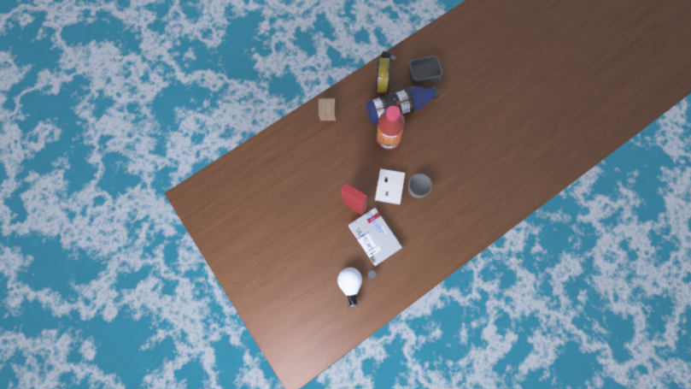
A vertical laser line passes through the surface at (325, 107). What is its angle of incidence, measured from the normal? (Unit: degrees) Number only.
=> 0
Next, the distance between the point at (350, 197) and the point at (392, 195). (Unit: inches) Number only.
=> 6.0
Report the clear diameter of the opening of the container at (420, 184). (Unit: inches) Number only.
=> 2.2
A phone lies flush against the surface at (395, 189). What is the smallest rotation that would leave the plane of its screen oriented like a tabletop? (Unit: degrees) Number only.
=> 0
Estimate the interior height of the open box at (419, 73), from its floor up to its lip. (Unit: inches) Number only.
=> 0.9
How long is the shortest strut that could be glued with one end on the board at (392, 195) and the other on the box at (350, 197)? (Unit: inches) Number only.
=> 1.3
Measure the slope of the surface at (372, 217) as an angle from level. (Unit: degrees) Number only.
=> 0
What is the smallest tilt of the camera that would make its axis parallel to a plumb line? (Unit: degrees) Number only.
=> 14
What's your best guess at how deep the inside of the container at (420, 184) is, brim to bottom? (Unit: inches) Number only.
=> 1.1
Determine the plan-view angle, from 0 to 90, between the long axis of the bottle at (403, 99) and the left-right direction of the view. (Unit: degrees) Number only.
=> 18
